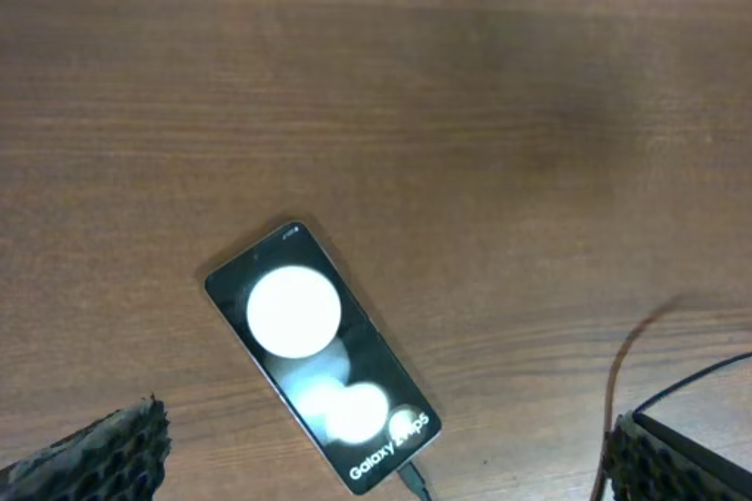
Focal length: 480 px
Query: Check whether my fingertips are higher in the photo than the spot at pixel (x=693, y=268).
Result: No
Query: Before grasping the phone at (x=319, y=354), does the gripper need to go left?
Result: Yes
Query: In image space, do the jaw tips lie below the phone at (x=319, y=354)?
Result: Yes
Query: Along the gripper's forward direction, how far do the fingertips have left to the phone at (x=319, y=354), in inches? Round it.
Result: 7
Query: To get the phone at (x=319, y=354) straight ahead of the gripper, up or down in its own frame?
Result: down
